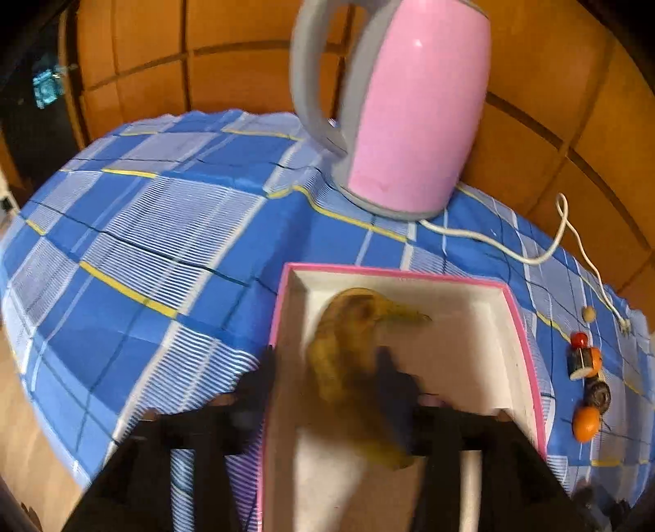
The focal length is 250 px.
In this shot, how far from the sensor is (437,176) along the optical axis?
20.3cm

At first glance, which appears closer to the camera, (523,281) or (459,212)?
(523,281)

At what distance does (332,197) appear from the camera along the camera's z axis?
0.821 feet

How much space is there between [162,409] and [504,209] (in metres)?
0.476

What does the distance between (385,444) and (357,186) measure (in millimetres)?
214

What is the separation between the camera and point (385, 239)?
225 mm

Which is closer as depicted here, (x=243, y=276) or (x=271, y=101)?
(x=243, y=276)

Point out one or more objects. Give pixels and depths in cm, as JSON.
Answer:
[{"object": "pink-edged box", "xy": [524, 350], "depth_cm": 14.6}, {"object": "banana", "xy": [348, 352], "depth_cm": 13.6}]

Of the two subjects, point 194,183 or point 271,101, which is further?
point 271,101

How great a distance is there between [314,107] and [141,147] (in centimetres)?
37.8

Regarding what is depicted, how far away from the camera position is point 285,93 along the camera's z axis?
35.8 centimetres

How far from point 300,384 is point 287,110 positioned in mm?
460

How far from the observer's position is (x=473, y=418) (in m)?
0.065

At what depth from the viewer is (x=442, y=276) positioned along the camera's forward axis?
17.4cm

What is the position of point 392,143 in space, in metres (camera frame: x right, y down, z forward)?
(0.056, -0.119, 0.181)

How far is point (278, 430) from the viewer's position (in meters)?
0.122

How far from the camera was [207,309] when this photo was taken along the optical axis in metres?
0.169

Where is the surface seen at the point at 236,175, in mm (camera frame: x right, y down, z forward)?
(-102, -127, 258)
